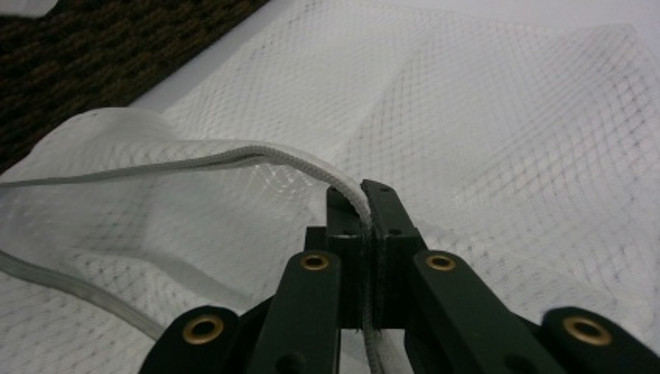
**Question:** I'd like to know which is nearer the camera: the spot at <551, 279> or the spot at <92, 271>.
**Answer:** spot at <551, 279>

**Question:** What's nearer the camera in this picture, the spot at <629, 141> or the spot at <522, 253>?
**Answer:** spot at <522, 253>

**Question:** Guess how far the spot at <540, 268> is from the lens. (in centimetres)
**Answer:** 14.3

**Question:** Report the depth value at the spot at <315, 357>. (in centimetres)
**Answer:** 4.7

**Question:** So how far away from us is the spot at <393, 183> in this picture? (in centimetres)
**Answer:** 18.0

